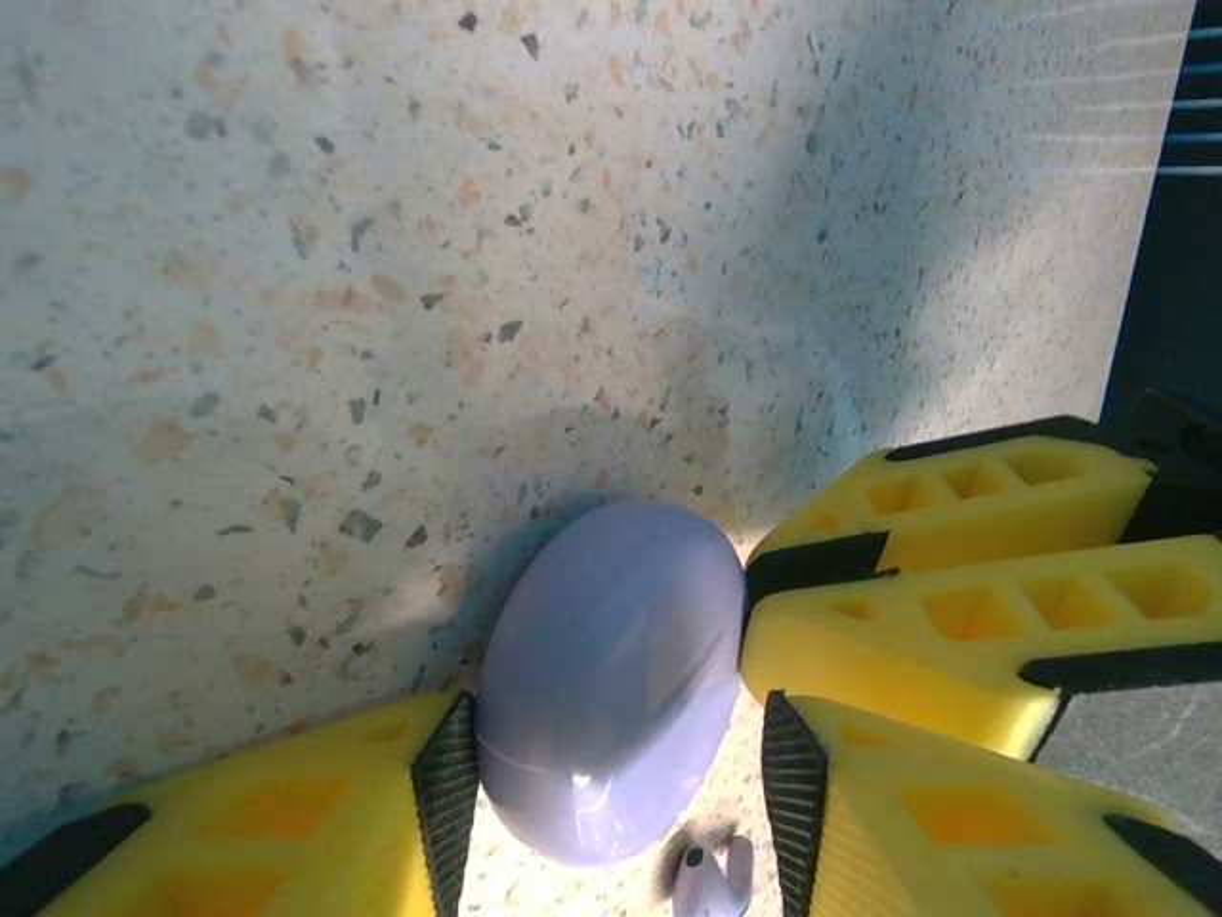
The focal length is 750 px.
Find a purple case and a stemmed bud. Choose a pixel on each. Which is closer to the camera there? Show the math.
Purple case: pixel (608, 688), depth ≈ 8.5 cm
Stemmed bud: pixel (716, 879), depth ≈ 15.5 cm
Depths: 8.5 < 15.5
Answer: purple case
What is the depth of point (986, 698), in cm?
8.6
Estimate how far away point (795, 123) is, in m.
0.124
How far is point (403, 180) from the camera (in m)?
0.074
